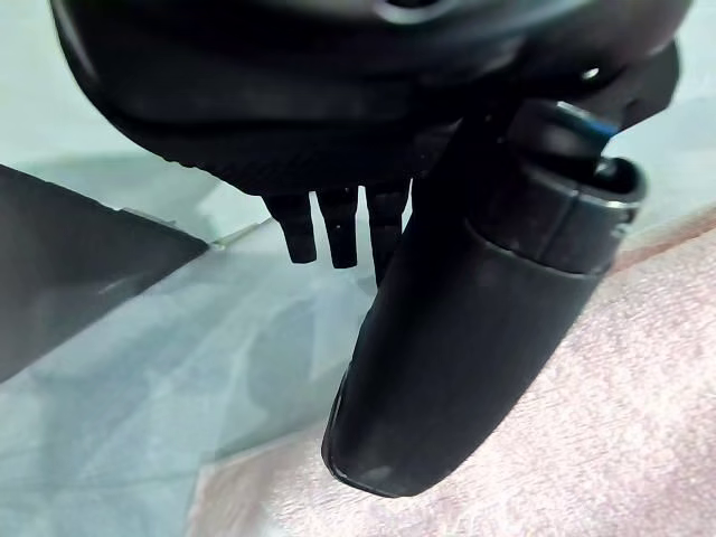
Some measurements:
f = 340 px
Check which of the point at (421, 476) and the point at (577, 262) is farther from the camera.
The point at (421, 476).

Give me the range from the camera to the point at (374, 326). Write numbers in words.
Seven centimetres.

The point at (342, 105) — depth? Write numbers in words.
Six centimetres.

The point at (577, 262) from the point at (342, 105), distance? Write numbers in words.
Five centimetres.

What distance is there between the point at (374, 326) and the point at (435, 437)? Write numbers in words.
Three centimetres.

